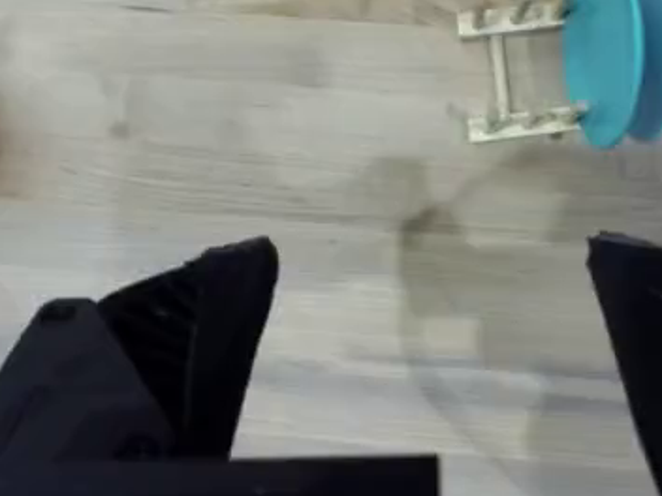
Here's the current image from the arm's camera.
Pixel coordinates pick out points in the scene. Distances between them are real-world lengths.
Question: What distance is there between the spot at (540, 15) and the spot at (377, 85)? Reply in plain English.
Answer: Close to 11.5 centimeters.

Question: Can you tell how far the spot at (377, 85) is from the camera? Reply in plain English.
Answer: It's about 45.3 centimeters away.

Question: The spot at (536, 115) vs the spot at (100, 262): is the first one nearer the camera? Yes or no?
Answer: yes

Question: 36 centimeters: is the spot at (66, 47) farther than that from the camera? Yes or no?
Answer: yes

